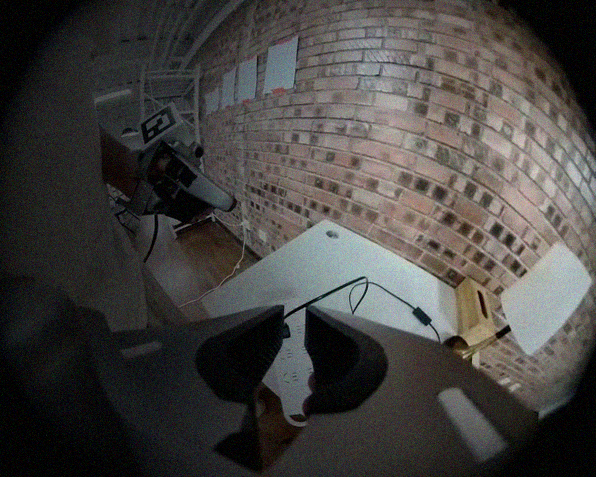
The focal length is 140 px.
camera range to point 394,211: 46 centimetres
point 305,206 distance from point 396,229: 44 centimetres
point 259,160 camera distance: 81 centimetres
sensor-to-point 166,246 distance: 139 centimetres
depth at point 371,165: 45 centimetres
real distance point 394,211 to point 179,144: 62 centimetres
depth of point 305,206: 73 centimetres
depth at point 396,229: 48 centimetres
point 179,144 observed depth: 14 centimetres
